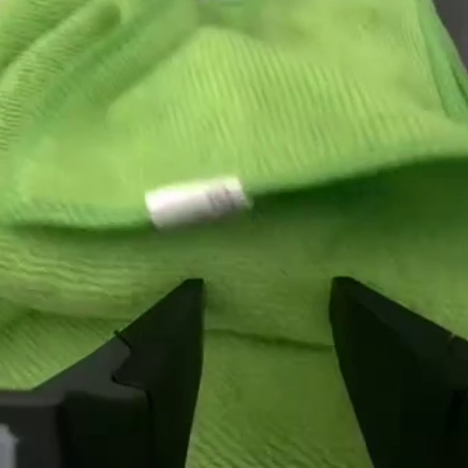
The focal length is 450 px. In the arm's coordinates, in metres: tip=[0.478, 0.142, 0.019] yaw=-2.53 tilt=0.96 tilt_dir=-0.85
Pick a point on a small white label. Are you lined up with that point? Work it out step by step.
Small white label: pixel (196, 201)
Spot straight below the gripper: (265, 294)
Gap right in the picture ≈ -0.013 m
Gap up in the picture ≈ 0.010 m
Picture right, in the arm's axes = (cos(yaw), sin(yaw)) = (cos(-2.53), sin(-2.53)) = (-0.819, -0.574)
Picture up, in the arm's axes = (-sin(yaw), cos(yaw)) = (0.574, -0.819)
Move = gap right × picture right + gap up × picture up = -0.013 × (-0.819, -0.574) + 0.010 × (0.574, -0.819) = (0.016, -0.001) m
Target = tip + move = (0.478, 0.142) + (0.016, -0.001) = (0.494, 0.141) m
Length of the move = √(0.016² + (-0.001)²) = 0.016 m
Lined up (within 0.02 m)? 0.016 < 0.02, so yes
